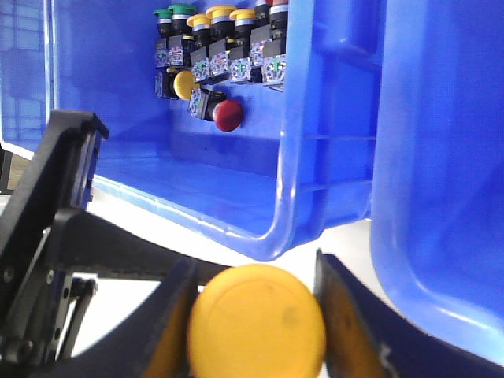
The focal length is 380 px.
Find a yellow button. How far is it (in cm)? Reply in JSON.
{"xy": [256, 320], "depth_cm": 9.3}
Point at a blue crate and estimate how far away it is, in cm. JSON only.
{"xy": [214, 169], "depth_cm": 44.6}
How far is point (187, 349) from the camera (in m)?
0.095
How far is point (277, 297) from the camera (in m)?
0.097
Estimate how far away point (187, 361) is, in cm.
9.6
